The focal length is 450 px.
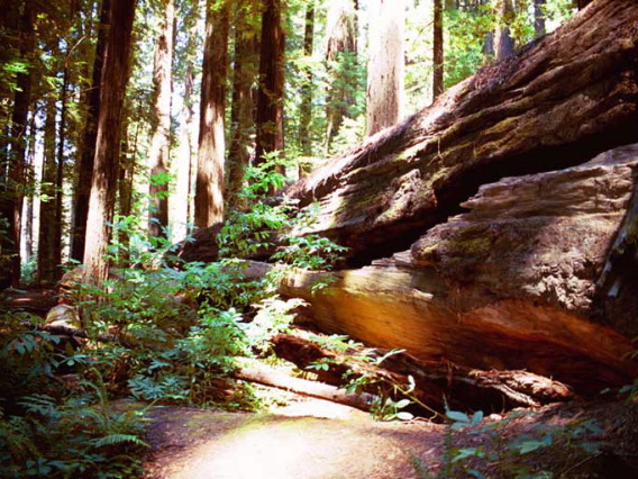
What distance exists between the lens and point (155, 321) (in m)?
6.36

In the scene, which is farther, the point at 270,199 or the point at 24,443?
the point at 270,199

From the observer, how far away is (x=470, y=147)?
540 cm

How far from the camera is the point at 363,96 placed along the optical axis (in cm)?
2333

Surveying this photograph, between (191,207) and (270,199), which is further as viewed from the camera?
(191,207)

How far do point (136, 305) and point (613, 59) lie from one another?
20.0 ft

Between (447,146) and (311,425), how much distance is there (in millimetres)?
3707

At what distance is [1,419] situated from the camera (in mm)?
3446

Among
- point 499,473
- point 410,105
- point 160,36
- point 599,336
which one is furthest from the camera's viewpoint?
point 410,105

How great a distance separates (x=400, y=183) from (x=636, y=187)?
329 centimetres

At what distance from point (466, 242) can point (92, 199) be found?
22.3 feet

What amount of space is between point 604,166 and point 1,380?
560cm

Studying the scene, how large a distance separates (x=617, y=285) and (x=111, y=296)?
580 centimetres

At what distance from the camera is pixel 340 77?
2054 cm

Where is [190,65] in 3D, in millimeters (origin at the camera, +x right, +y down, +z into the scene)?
(-7300, -9850, 25677)

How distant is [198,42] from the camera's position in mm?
23766

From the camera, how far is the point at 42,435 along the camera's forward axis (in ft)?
10.9

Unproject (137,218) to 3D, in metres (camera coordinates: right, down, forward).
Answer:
(-2.63, -0.30, 6.56)

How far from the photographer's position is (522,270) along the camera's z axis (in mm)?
4159

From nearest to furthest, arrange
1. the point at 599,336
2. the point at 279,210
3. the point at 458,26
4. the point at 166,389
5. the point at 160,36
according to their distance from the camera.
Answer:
the point at 599,336 < the point at 166,389 < the point at 279,210 < the point at 458,26 < the point at 160,36

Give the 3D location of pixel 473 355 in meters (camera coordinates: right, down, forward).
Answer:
(1.69, 1.27, 4.94)

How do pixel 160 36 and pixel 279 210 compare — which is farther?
pixel 160 36

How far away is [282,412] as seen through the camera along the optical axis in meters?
4.97
